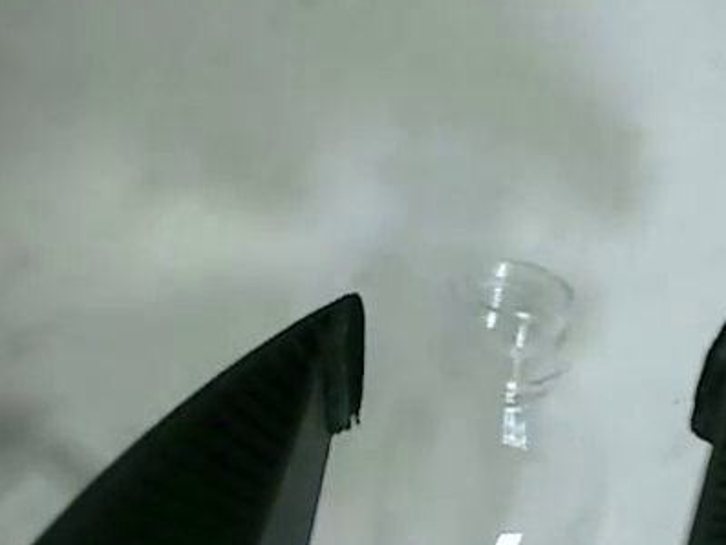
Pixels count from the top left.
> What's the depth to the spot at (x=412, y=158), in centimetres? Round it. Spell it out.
Fourteen centimetres.
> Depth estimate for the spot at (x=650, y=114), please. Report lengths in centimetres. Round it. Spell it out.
Fourteen centimetres.
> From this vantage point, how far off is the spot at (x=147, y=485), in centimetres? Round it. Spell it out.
Ten centimetres.
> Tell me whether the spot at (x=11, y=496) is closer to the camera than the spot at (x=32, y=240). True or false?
False.
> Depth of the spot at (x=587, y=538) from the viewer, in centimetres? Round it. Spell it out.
Seventeen centimetres.
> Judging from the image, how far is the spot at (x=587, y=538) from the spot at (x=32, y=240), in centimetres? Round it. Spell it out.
Thirteen centimetres.
